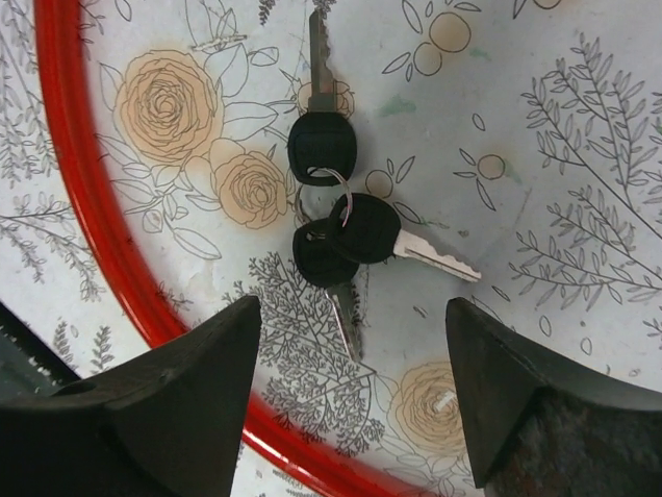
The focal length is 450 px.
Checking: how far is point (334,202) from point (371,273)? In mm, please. 28 millimeters.
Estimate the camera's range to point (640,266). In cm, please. 13.9 centimeters.
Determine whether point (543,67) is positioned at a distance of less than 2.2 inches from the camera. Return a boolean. False
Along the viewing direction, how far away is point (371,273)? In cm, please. 15.8 centimeters.
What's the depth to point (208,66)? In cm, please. 15.5 centimeters.
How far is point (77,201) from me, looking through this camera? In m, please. 0.166 meters.
